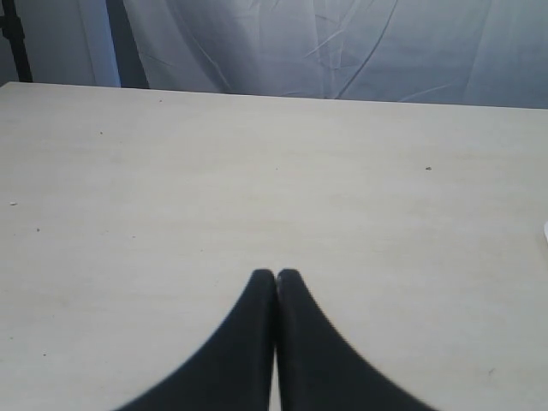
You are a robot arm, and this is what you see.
the point at (200,169) depth ... 19.1 inches
the point at (389,207) ↔ the point at (206,393) distance ... 15.8 inches
estimated 3D distance, the point at (383,124) to the point at (342,220) ... 9.6 inches
the point at (254,106) distance from viewpoint ... 25.3 inches
distance camera to the point at (383,124) ... 24.0 inches
